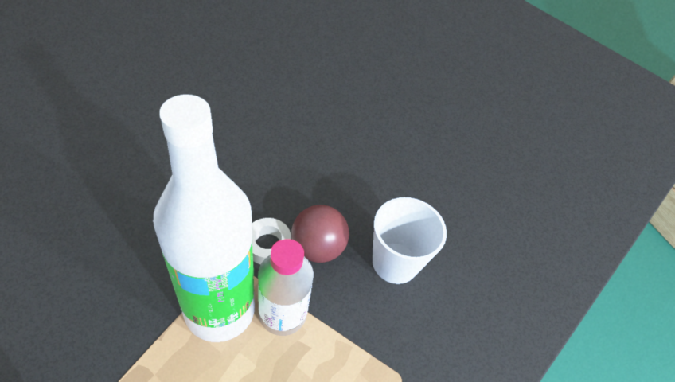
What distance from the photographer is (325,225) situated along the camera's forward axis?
557 millimetres

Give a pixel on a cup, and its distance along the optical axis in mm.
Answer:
(406, 237), 615 mm

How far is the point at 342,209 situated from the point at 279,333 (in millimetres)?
184

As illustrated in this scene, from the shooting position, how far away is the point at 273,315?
50.3 centimetres

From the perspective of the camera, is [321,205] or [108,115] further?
[108,115]

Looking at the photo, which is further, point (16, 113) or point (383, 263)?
point (16, 113)

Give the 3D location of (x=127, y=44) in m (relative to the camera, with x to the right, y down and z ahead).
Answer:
(-0.327, -0.229, 0.790)

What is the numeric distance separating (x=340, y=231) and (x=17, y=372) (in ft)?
1.143

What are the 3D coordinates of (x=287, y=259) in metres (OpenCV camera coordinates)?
(-0.044, 0.061, 0.449)

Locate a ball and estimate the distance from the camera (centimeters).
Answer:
(321,233), 55.5 centimeters

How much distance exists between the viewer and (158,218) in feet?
1.263

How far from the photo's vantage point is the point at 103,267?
568 millimetres

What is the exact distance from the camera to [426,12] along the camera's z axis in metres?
0.935

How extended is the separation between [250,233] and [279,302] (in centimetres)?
9.1

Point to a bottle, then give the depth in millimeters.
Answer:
[284,288], 464 millimeters

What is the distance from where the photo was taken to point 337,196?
0.663 m

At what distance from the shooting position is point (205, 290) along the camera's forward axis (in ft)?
1.414

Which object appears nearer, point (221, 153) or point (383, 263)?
point (383, 263)

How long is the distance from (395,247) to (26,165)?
1.550ft

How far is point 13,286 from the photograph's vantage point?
0.544 m
